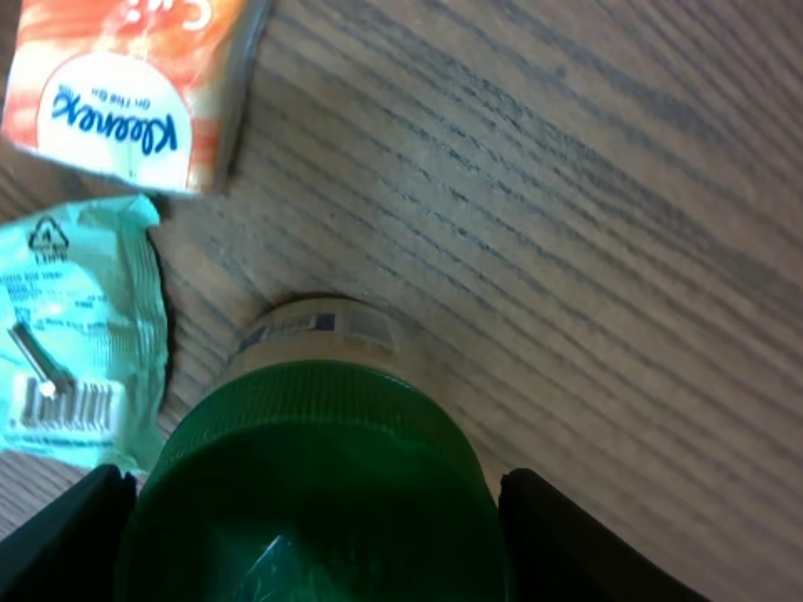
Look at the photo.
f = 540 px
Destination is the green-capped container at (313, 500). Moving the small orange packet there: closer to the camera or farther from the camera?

closer

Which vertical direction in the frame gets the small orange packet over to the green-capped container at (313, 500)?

down

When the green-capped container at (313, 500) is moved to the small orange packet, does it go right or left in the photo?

left

